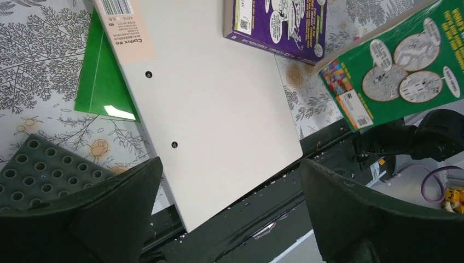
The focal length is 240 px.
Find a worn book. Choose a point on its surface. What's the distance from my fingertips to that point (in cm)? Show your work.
Where the fingertips would meet: pixel (229, 163), depth ≈ 14.9 cm
Worn book: pixel (392, 76), depth ≈ 31.4 cm
Forward = object depth - fingertip depth = 31.4 - 14.9 = 16.5 cm
Right of the fingertips ≈ 21.6 cm
Down from the fingertips ≈ -9.6 cm
Distance = √(forward² + right² + down²) = √(16.5² + 21.6² + (-9.6)²) = 28.8 cm
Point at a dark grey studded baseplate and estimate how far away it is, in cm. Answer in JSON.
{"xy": [45, 172], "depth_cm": 23.4}
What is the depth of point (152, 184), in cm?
13.1
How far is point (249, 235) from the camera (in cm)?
36.1
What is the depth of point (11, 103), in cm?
22.9
